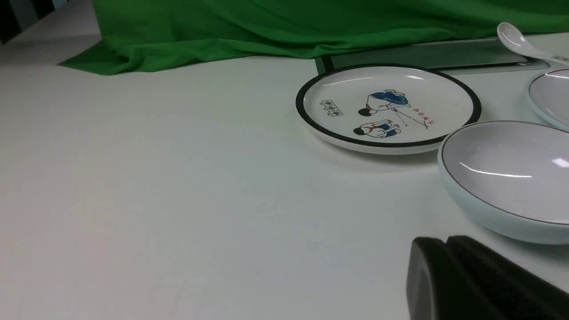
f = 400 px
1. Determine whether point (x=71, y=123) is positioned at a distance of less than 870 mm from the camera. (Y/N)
Y
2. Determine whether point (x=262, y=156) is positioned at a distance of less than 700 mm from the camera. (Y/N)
Y
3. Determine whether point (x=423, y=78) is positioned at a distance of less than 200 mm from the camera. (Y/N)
N
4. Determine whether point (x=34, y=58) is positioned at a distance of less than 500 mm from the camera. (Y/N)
N
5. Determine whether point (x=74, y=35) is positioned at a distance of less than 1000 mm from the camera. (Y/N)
Y
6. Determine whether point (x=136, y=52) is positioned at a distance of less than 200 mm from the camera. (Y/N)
N
